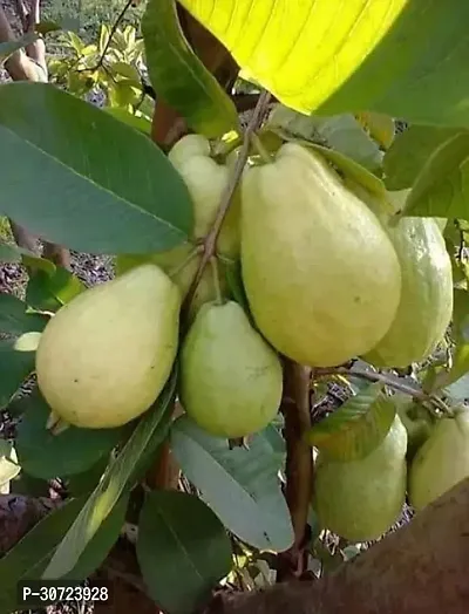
[INFO] the guava fruit seen at <314, 260> len (inches): 4.0
[INFO] measured depth of the guava fruit seen at <314, 260> (inches): 25.3
[INFO] the guava fruit seen at <314, 260> physical width (inches): 2.7
[INFO] width of the fruit stem seen at <229, 193> in scene (inches): 0.2
[INFO] est. length of the leaf seen at <110, 486> (inches): 4.5
